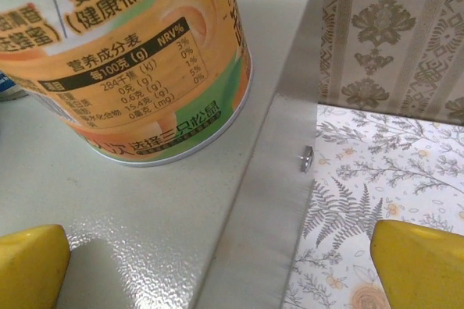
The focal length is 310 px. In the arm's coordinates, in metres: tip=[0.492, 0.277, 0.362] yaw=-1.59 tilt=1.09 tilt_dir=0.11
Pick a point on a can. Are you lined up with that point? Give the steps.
Can: at (119, 31)
Where the gripper would land if lowered straight down: (220, 237)
Offset right in the image ≈ -0.006 m
Offset up in the image ≈ 0.026 m
Image right, in the arm's axes = (cos(yaw), sin(yaw)) = (cos(-1.59), sin(-1.59)) = (-0.019, -1.000)
Image up, in the arm's axes = (-sin(yaw), cos(yaw)) = (1.000, -0.019)
Move = offset right × image right + offset up × image up = -0.006 × (-0.019, -1.000) + 0.026 × (1.000, -0.019) = (0.026, 0.006) m
Target = tip + move = (0.492, 0.277) + (0.026, 0.006) = (0.518, 0.283) m
Length of the move = √(0.026² + 0.006²) = 0.027 m
Lined up (within 0.02 m)? 0.027 ≥ 0.02, so no
